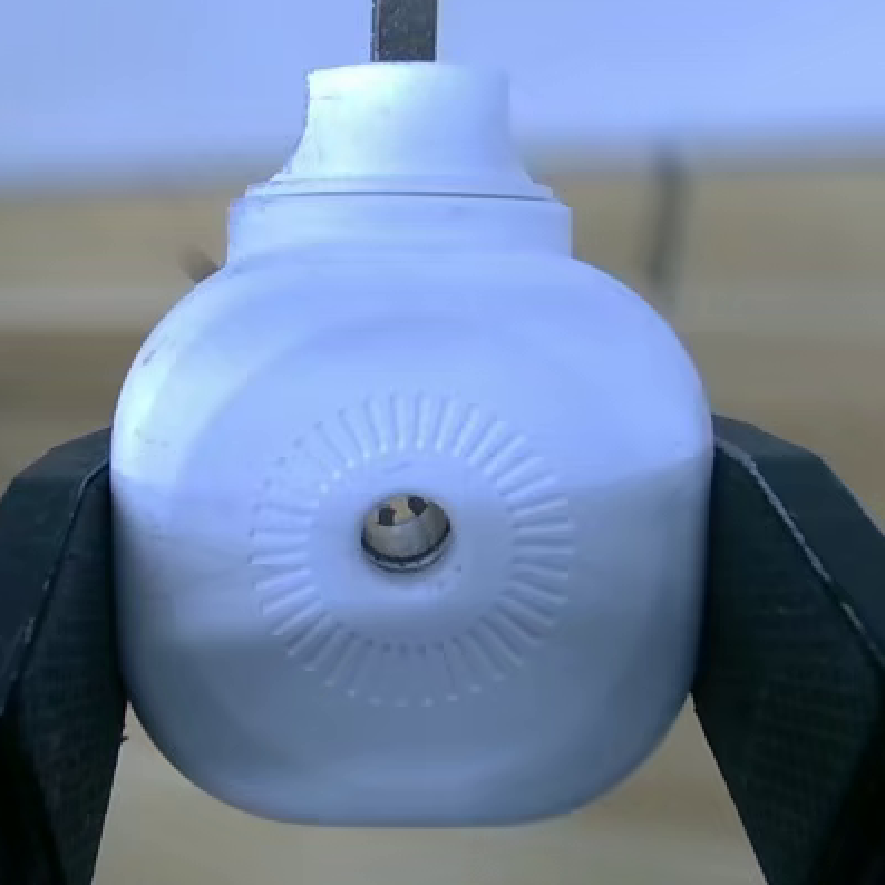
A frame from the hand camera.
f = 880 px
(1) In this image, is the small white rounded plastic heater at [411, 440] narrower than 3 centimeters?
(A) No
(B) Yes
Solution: A
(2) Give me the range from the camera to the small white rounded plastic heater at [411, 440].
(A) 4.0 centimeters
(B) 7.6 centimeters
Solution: B
